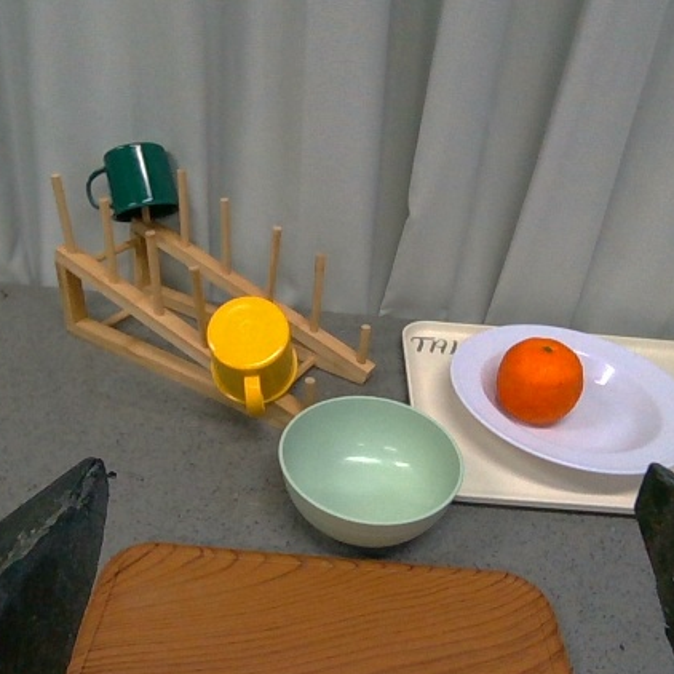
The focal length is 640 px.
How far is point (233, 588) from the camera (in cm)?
42.4
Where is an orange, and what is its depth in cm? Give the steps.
Pixel: (540, 376)
Opposite edges: (540, 337), (540, 425)
Size in pixels = 425 - 337 = 88 px
Actual size ≈ 8.0 cm
Distance = focal length * actual size / size in pixels = 640 * 8.0 / 88 = 58.2 cm
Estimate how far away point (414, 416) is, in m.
0.520
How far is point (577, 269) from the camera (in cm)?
70.9
